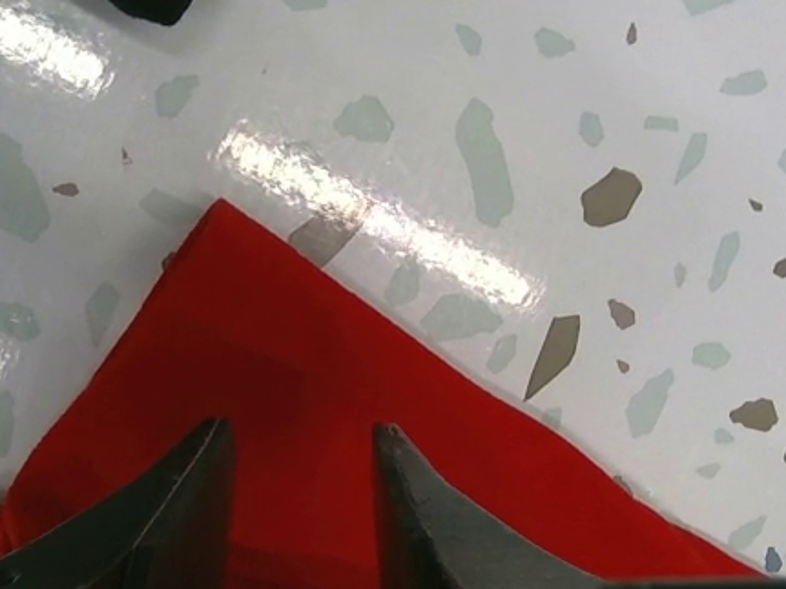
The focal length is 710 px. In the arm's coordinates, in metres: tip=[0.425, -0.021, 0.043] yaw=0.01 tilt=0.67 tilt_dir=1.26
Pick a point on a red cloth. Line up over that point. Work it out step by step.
Red cloth: at (245, 334)
Where the gripper would land: (276, 392)
Gap right in the picture ≈ -0.008 m
Gap up in the picture ≈ 0.015 m
Picture right, in the arm's axes = (cos(yaw), sin(yaw)) = (cos(0.01), sin(0.01)) = (1.000, 0.010)
Picture up, in the arm's axes = (-sin(yaw), cos(yaw)) = (-0.010, 1.000)
Move = gap right · picture right + gap up · picture up = -0.008 · (1.000, 0.010) + 0.015 · (-0.010, 1.000) = (-0.008, 0.015) m
New position = tip + move = (0.425, -0.021) + (-0.008, 0.015) = (0.417, -0.006) m
Length of the move = √((-0.008)² + 0.015²) = 0.017 m
Lined up to begin with (within 0.02 m)? 0.017 < 0.02, so yes
